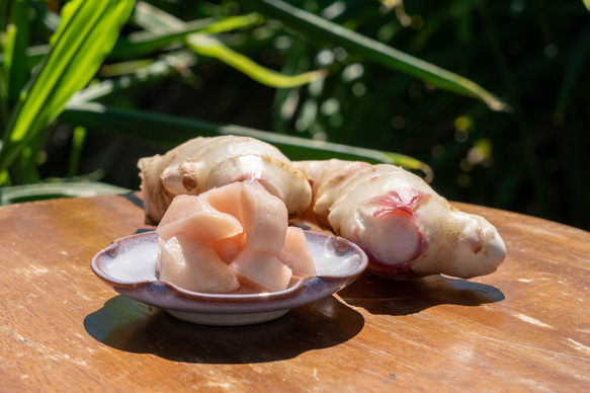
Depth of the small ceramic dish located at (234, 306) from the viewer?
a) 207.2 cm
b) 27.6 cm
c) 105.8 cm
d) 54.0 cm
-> b) 27.6 cm
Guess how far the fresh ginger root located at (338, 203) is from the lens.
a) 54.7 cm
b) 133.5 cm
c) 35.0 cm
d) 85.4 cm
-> c) 35.0 cm
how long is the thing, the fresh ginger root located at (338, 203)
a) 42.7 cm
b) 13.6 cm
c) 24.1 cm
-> b) 13.6 cm
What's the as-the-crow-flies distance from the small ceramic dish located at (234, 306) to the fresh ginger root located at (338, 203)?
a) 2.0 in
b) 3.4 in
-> b) 3.4 in
